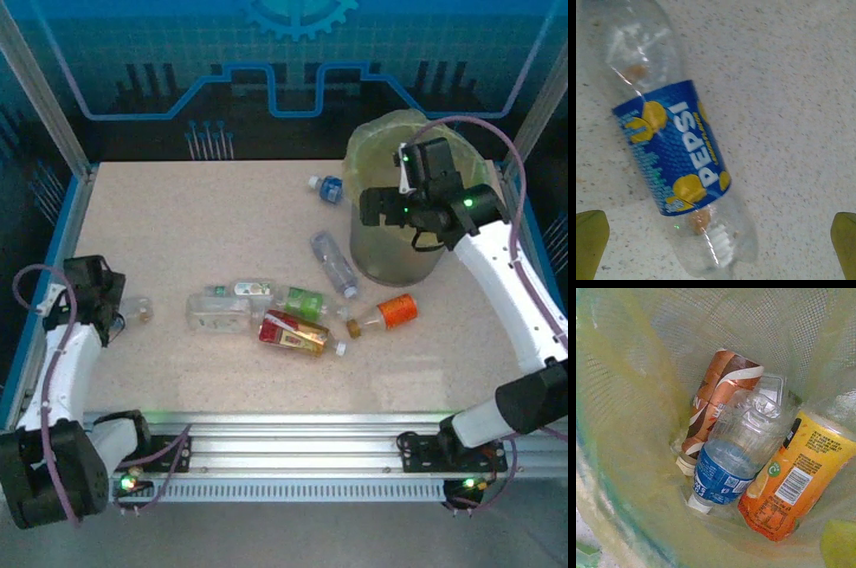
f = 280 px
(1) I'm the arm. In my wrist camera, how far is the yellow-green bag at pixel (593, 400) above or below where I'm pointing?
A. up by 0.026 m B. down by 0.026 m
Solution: A
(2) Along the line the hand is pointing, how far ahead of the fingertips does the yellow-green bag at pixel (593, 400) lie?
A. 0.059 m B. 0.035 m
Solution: A
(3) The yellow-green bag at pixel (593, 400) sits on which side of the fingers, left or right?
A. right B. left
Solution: B
